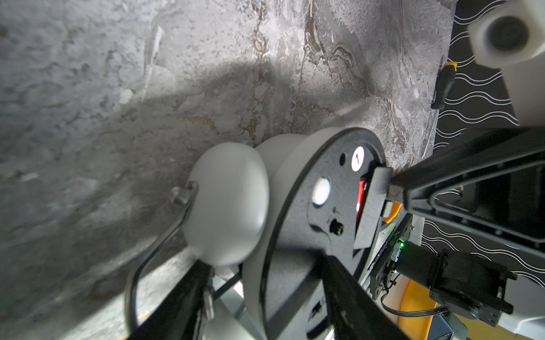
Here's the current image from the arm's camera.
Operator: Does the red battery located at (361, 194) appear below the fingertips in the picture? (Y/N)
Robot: N
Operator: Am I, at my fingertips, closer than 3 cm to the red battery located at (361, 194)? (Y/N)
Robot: N
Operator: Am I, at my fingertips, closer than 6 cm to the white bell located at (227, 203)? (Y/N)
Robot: Y
